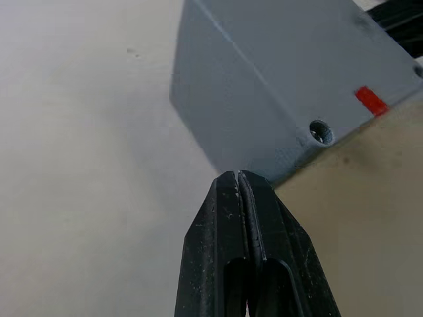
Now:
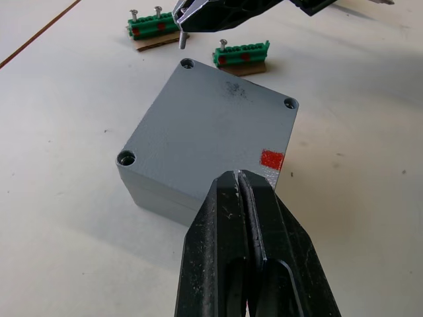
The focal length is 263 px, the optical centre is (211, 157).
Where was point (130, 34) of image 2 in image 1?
out of view
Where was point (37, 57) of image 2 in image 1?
out of view
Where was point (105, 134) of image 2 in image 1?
[133, 56]
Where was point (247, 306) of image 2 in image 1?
on the gripper
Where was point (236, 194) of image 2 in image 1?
on the gripper
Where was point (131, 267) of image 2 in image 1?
[132, 223]
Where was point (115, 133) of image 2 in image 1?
[145, 58]
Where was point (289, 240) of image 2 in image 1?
on the gripper
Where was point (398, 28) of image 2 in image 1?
out of view
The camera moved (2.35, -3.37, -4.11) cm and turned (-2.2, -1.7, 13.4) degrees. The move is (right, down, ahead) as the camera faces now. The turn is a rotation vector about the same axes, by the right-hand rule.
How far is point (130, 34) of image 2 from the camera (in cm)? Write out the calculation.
In image 1: out of view, so can't triangulate
Depth ≈ 22.7 cm
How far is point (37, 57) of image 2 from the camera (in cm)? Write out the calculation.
In image 1: out of view, so can't triangulate
Depth ≈ 21.0 cm
